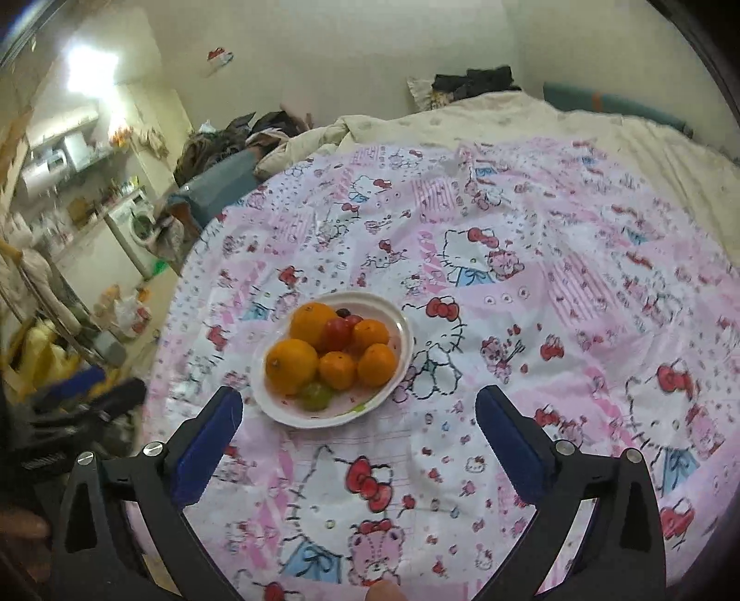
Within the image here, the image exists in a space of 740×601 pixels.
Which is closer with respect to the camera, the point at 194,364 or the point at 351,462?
the point at 351,462

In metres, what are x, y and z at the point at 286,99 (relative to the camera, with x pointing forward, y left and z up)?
(1.238, 0.403, 1.160)

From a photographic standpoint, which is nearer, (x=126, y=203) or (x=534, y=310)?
(x=534, y=310)

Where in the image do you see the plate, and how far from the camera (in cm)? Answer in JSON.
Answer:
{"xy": [403, 324], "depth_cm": 32.4}

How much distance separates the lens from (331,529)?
18.7 centimetres

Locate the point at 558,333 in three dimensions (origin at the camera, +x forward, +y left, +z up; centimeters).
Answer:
(25.3, -21.4, -2.7)

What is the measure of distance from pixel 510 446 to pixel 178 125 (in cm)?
386.5

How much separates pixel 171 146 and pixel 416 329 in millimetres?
3475

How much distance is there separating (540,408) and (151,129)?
3.53m

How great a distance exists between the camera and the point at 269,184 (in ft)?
2.19

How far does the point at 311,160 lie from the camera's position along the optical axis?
2.563ft

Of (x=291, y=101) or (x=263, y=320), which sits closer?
(x=263, y=320)

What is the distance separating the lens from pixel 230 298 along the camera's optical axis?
1.510 feet

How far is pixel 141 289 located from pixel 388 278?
2.59 meters

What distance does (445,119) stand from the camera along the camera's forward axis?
1.01 metres

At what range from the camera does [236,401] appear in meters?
0.11

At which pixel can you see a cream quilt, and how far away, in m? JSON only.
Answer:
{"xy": [509, 116], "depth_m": 0.838}

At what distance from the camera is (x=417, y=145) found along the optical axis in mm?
786

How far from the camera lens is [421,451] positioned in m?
0.22
